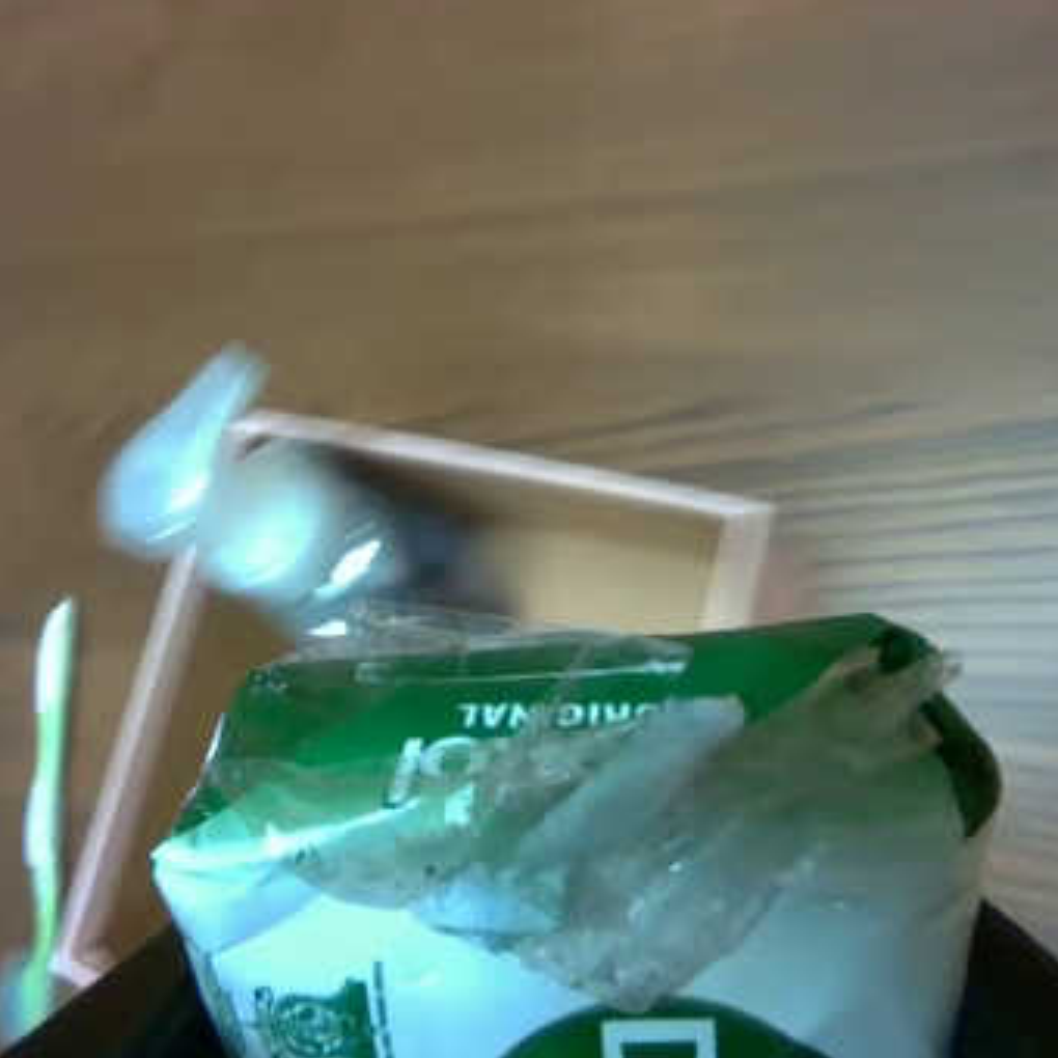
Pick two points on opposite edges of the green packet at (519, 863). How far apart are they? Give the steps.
True span ≈ 5.4 cm
Edges: (154, 863), (978, 863)
Apparent span = 978 - 154 = 824 px
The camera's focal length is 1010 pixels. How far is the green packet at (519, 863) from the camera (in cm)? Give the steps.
Distance from the camera = focal length * true span / apparent span = 1010 * 5.4 / 824 = 6.6 cm
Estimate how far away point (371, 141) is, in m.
0.48
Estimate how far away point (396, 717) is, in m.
0.07
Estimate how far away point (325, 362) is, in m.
0.46
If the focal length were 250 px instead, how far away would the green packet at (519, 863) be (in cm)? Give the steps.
Distance from the camera = focal length * true span / apparent span = 250 * 5.4 / 824 = 1.6 cm
